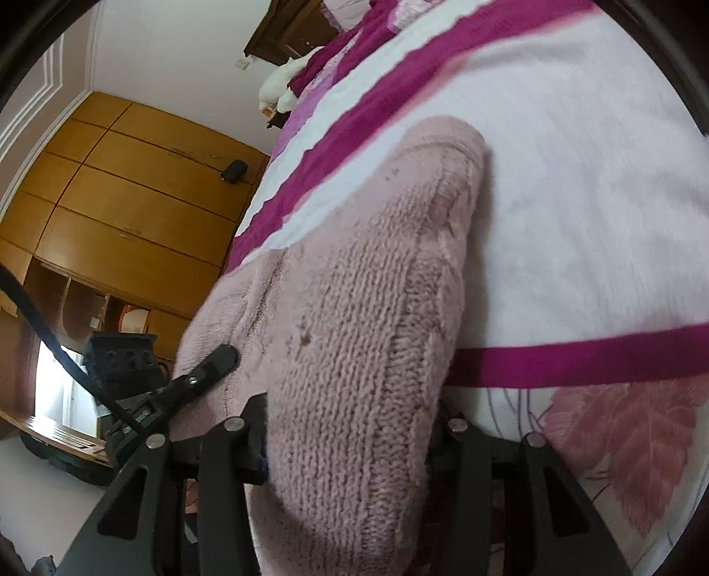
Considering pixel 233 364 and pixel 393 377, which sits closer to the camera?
pixel 393 377

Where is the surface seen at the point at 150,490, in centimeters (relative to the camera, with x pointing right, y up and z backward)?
(-4.8, -4.7, -4.3)

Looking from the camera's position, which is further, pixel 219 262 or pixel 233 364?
pixel 219 262

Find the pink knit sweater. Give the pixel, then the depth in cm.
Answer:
(354,310), 7.6 cm

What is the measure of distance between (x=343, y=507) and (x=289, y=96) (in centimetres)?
178.4

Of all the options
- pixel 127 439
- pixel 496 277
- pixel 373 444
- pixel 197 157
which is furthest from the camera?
pixel 197 157

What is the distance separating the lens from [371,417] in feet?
0.213

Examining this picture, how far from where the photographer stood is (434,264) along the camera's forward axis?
80mm

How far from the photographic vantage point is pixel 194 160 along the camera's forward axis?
5.842 feet

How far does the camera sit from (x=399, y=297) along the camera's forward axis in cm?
7.6

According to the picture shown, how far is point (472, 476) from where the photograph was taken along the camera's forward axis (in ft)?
0.174

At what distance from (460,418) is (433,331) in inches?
1.29

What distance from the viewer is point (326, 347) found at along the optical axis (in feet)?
0.243

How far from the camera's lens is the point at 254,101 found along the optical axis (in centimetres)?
164.2

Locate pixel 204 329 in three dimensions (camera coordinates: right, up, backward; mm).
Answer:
(-117, -22, -208)

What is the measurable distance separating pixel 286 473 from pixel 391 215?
3.44 inches

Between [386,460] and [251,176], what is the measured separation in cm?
245.8

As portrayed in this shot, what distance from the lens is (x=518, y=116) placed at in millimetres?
89
